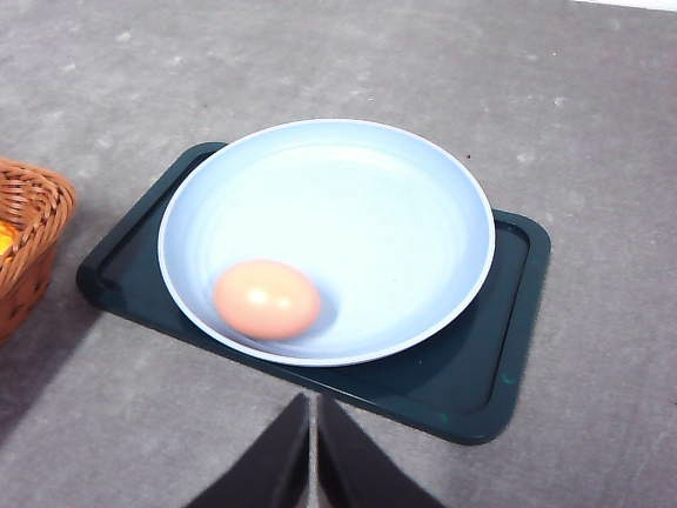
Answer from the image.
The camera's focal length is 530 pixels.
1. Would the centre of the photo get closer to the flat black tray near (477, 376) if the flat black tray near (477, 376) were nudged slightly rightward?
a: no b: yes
a
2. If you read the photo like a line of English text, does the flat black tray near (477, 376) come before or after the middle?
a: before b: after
b
